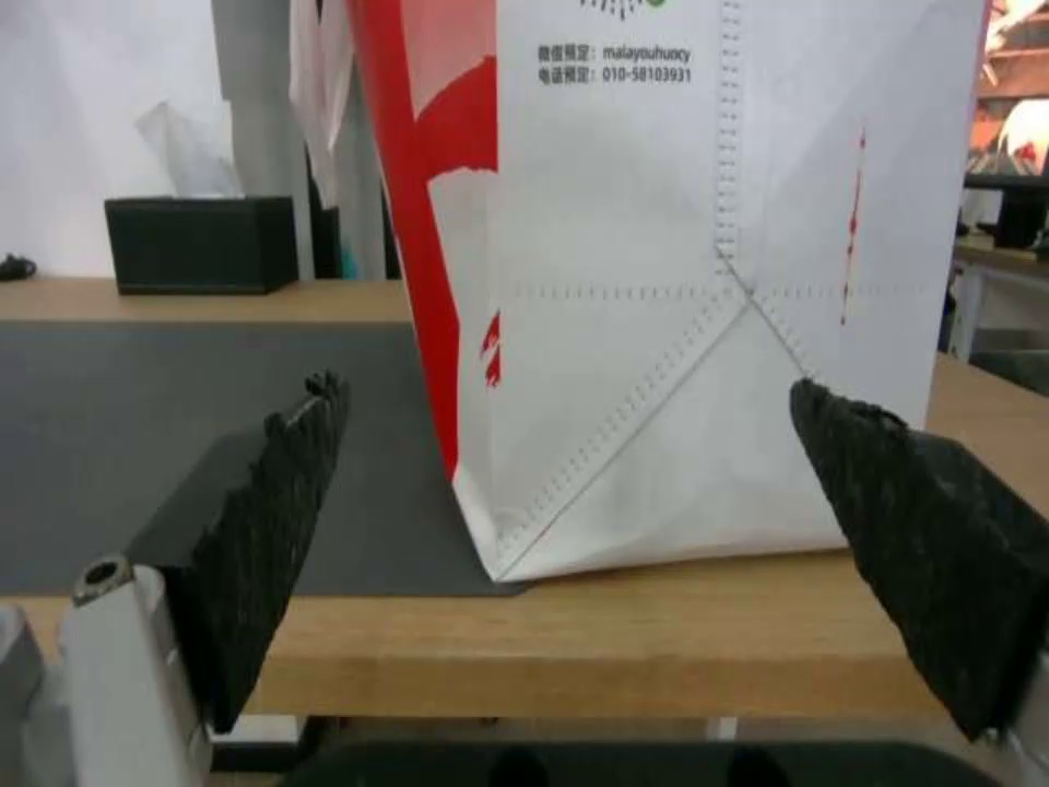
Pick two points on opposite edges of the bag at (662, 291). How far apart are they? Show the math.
Real size: about 22.0 cm
Edges: (408, 291), (943, 291)
Size in the image = 943 - 408 = 535 px
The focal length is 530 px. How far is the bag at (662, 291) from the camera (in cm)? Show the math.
Distance = focal length * real size / size in the image = 530 * 22.0 / 535 = 21.8 cm
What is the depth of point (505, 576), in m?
0.219
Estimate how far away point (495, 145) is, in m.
0.192
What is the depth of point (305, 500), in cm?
10.3
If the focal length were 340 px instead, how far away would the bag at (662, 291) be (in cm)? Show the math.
Distance = focal length * real size / size in the image = 340 * 22.0 / 535 = 14.0 cm
